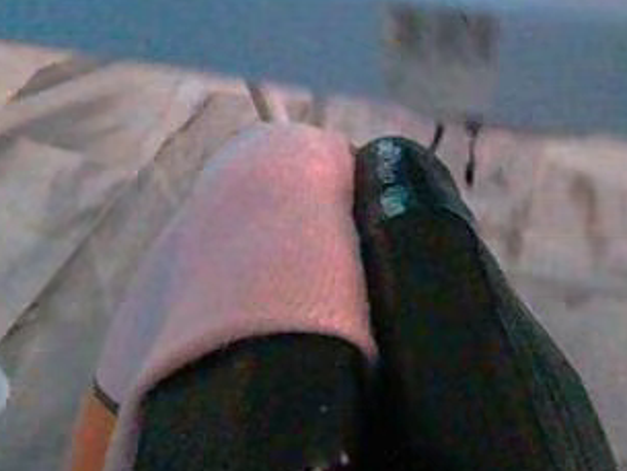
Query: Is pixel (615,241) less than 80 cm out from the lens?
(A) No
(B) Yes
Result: (A) No
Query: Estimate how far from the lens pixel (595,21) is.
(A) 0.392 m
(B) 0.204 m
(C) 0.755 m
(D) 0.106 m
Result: (B) 0.204 m
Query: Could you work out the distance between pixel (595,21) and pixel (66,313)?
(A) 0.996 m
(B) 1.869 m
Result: (A) 0.996 m
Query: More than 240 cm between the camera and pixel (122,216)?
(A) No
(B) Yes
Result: (A) No
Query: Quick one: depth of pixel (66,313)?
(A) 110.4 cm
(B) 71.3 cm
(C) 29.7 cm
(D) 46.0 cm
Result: (A) 110.4 cm
